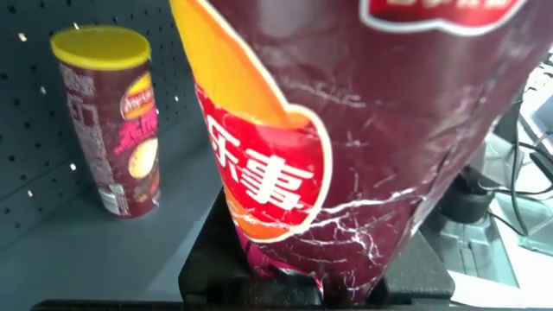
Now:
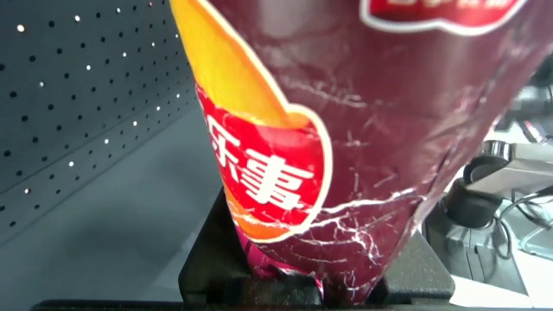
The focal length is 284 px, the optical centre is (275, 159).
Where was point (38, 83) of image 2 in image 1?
[39, 88]
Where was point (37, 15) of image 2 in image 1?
[37, 26]
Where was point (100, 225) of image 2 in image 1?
[102, 227]
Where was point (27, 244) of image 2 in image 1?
[31, 246]
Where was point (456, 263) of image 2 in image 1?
[449, 259]
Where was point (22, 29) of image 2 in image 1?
[24, 39]
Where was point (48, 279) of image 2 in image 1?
[52, 279]
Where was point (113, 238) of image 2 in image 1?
[114, 239]
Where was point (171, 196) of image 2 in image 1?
[170, 197]
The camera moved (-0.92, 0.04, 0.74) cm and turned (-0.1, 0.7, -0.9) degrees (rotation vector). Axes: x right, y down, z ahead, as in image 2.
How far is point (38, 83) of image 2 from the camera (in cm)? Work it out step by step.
In image 1: (39, 88)
Lens distortion: small
With the camera's turn undone = (39, 88) rotated by (0.1, -0.7, 0.9) degrees = (34, 83)
Parallax in x = 34 - 38 = -4 px, too small to triangulate
Estimated depth ≈ 23.2 cm
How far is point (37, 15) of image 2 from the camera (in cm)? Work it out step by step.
In image 1: (37, 26)
Lens distortion: small
With the camera's turn undone = (37, 26) rotated by (0.1, -0.7, 0.9) degrees = (33, 20)
Parallax in y = 20 - 15 = 5 px, too small to triangulate
Estimated depth ≈ 21.3 cm
